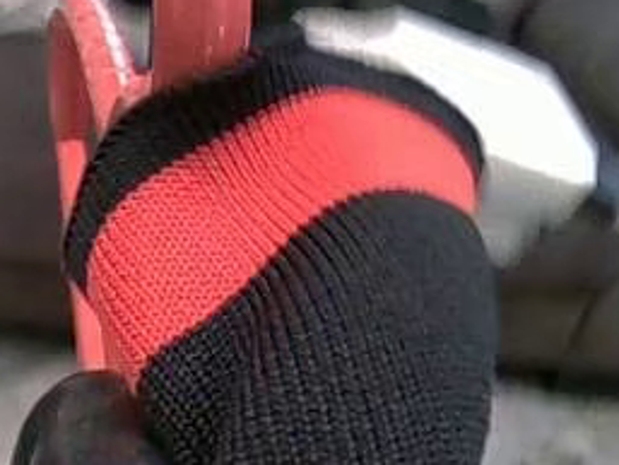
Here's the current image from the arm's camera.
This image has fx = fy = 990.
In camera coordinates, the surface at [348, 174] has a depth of 3.2 inches.
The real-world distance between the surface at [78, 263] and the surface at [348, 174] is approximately 1.1 inches.
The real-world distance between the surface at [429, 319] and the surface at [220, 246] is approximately 0.8 inches.
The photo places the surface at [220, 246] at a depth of 3.2 inches.
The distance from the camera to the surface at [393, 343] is 2.7 inches.
